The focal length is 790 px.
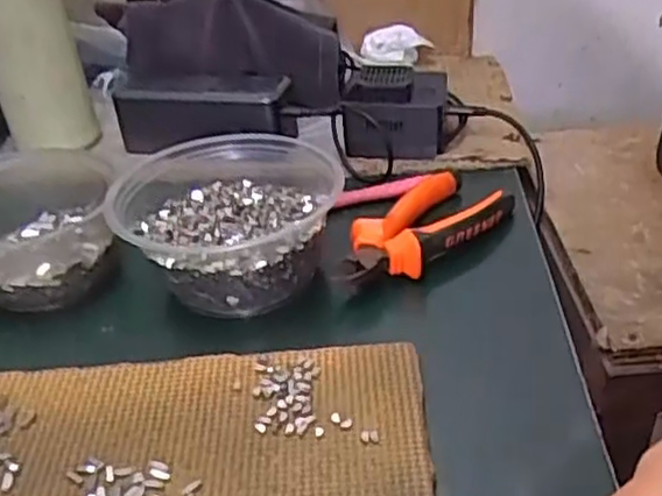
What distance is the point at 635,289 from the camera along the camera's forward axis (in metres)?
0.490

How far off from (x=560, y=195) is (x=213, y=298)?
285mm

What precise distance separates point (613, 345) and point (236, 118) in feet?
1.061

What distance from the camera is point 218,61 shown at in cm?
68.9

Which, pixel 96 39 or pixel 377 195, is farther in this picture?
pixel 96 39

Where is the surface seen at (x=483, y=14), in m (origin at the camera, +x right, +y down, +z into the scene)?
(0.146, -0.220, 0.760)

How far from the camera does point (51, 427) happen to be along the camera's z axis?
39.9 cm

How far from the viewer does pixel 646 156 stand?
0.640 m

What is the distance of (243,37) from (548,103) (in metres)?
0.324

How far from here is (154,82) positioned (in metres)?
0.646

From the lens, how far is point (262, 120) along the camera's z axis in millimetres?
610

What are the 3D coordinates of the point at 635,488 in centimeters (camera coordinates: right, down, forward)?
(10.1, 8.0, 24.5)

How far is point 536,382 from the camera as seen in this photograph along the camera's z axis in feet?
1.370

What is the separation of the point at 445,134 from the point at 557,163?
0.310ft

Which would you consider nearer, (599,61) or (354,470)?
(354,470)

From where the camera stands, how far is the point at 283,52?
0.683 metres

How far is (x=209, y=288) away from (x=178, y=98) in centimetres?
20.9

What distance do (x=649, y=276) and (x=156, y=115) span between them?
14.85 inches

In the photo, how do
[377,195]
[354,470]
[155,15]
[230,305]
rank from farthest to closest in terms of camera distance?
[155,15] → [377,195] → [230,305] → [354,470]

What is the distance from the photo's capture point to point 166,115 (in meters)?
0.620

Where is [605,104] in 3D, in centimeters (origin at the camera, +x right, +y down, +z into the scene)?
(28.7, -15.1, 81.3)

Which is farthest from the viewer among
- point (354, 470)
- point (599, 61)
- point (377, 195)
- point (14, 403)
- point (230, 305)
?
point (599, 61)

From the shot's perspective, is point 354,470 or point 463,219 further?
point 463,219
